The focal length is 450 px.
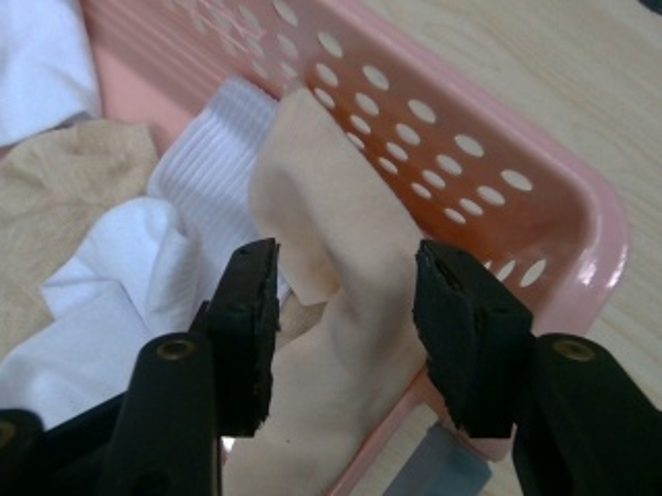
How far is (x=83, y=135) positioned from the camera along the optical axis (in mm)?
172

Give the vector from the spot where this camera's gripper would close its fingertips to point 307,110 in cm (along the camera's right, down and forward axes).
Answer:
(-1.0, -4.5, 1.4)

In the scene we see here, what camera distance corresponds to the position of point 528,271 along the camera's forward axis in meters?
0.119

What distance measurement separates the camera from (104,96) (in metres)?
0.183

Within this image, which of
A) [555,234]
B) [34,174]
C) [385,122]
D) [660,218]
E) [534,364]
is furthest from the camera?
[660,218]

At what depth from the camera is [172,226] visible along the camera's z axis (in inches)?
5.09

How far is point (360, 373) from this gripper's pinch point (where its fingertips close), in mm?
30

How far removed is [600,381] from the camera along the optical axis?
0.062 metres

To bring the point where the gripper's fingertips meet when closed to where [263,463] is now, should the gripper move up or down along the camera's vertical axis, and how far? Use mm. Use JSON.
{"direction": "down", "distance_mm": 59}

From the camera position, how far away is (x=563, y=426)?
0.057m

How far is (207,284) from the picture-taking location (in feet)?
0.519

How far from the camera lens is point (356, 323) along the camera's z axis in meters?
0.115

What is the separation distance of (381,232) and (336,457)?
2.85 inches

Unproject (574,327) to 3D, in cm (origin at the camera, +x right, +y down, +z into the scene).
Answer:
(5.3, 1.7, 10.1)

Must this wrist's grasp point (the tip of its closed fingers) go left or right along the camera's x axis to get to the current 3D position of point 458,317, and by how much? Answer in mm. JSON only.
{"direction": "right", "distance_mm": 19}

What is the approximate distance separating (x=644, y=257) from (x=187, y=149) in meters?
0.187

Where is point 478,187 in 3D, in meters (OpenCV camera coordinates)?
(0.043, -0.018, 0.133)

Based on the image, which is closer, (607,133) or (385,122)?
(385,122)

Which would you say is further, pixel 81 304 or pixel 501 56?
pixel 501 56

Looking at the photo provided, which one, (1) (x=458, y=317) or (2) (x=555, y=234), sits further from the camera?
(2) (x=555, y=234)

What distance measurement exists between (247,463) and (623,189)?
0.180 meters

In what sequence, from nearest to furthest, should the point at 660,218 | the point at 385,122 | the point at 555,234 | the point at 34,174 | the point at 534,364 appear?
the point at 534,364 → the point at 555,234 → the point at 385,122 → the point at 34,174 → the point at 660,218

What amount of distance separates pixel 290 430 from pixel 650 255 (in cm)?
16.0

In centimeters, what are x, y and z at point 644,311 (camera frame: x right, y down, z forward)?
(12.6, 2.5, 18.6)

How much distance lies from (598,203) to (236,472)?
4.81 inches

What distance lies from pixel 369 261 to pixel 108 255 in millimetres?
94

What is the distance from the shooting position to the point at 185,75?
18.4cm
